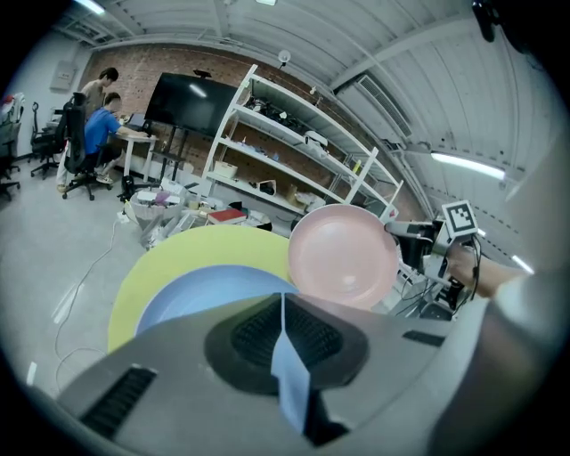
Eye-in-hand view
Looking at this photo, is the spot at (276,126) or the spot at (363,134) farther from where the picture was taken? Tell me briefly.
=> The spot at (363,134), by depth.
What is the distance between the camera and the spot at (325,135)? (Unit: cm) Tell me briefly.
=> About 190 cm from the camera.
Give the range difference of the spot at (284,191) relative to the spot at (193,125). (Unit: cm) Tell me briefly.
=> Around 105 cm, I think.
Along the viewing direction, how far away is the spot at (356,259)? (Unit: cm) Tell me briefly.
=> Depth: 29 cm.
